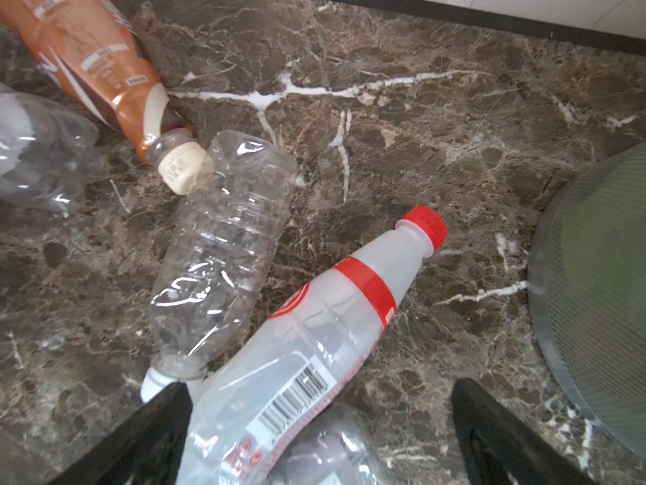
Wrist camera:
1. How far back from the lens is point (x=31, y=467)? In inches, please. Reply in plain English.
Point (x=31, y=467) has a depth from the camera of 7 inches.
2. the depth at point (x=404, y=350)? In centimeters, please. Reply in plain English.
Point (x=404, y=350) sits 19 centimeters from the camera.
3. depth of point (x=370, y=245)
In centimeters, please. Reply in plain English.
The distance between the lens and point (x=370, y=245) is 18 centimeters.
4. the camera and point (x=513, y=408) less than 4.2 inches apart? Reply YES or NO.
NO
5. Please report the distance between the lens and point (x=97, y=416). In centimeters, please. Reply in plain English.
Relative to the camera, point (x=97, y=416) sits at a depth of 18 centimeters.
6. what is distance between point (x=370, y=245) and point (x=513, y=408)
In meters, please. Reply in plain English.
Point (x=370, y=245) and point (x=513, y=408) sit about 0.15 meters from each other.
